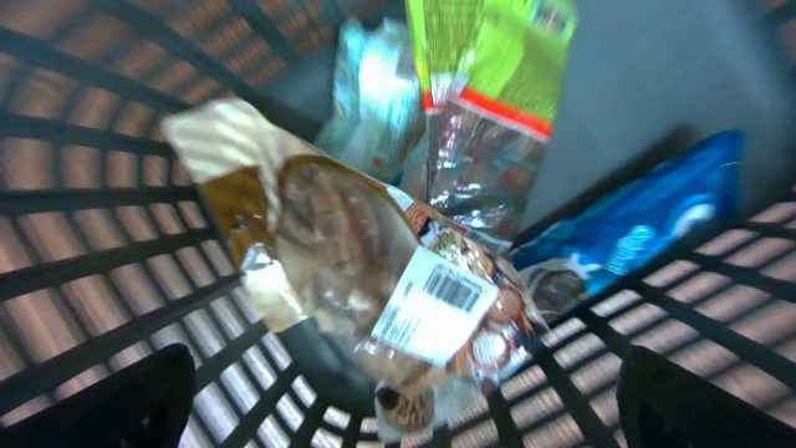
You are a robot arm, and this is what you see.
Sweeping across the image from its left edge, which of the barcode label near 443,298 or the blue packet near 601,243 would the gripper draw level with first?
The barcode label.
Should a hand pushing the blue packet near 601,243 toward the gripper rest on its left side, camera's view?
No.
